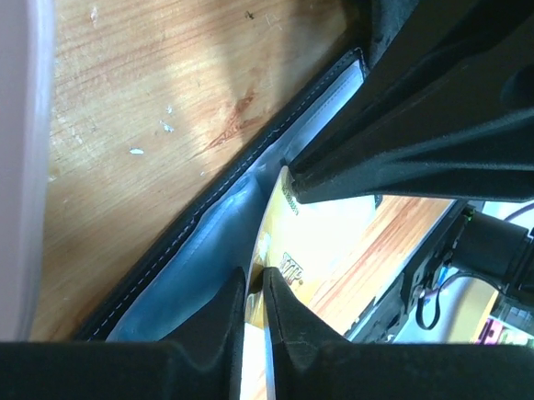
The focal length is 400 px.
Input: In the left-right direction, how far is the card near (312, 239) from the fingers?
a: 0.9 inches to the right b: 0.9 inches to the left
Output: a
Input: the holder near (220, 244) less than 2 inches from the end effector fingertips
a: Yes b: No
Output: a
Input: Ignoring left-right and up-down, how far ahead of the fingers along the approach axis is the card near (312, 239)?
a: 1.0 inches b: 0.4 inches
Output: a
